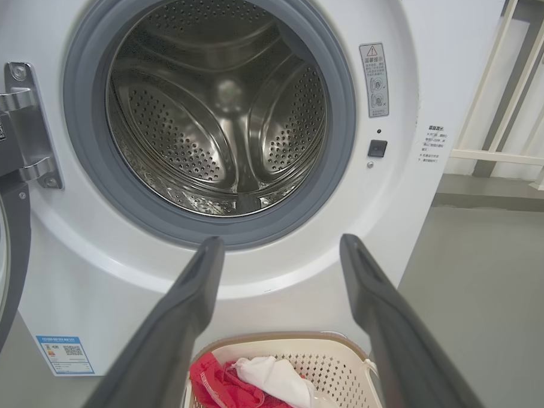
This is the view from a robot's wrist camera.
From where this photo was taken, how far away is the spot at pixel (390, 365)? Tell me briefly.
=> 0.062 metres, roughly.
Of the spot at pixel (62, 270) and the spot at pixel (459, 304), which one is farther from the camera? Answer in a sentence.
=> The spot at pixel (459, 304) sits farther back.
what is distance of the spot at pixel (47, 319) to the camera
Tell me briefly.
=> Close to 0.452 metres.
